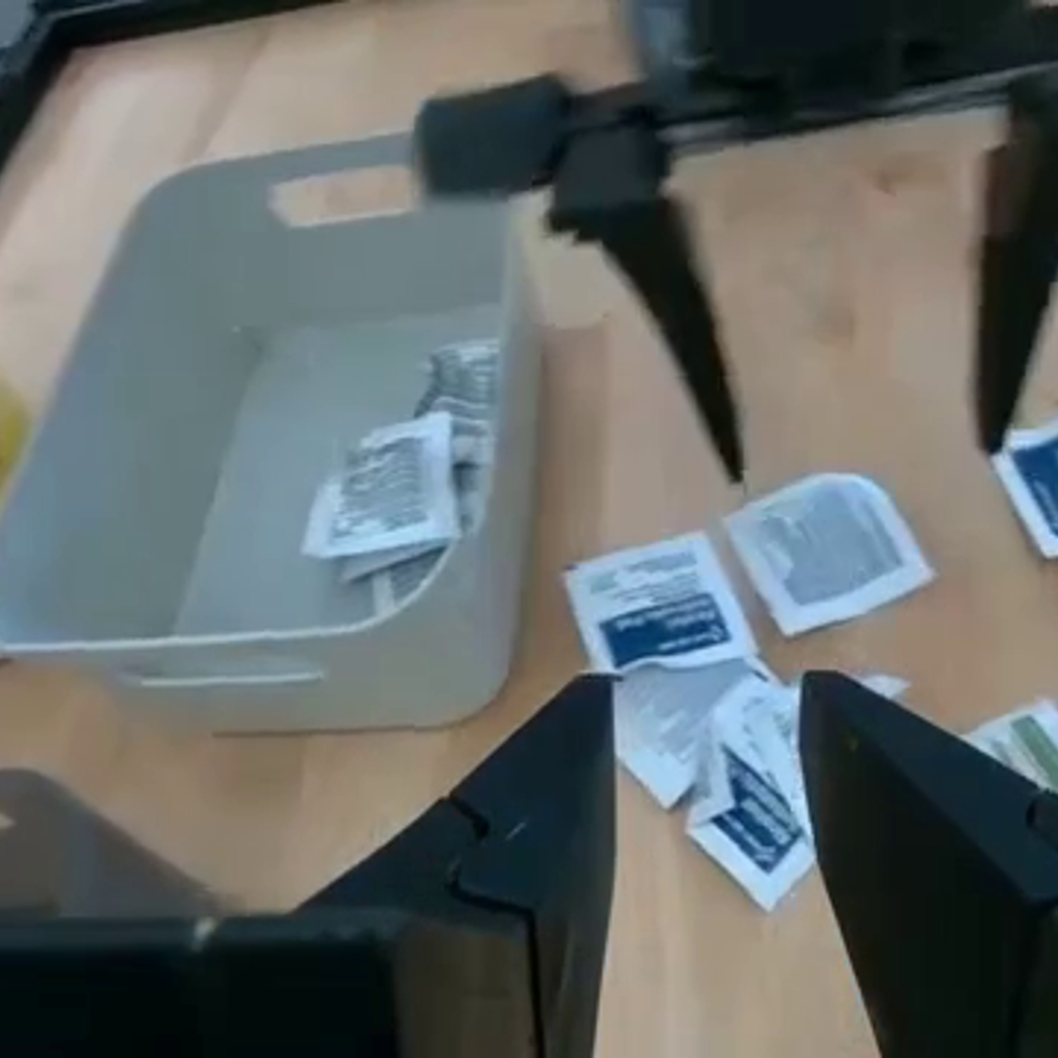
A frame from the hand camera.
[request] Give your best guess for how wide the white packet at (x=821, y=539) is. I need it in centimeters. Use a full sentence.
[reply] The physical width of the white packet at (x=821, y=539) comes out to 5.0 centimetres.
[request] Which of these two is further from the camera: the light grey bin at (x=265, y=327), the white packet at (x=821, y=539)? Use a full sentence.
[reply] In this photo, of the light grey bin at (x=265, y=327) and the white packet at (x=821, y=539), the more distant one is the light grey bin.
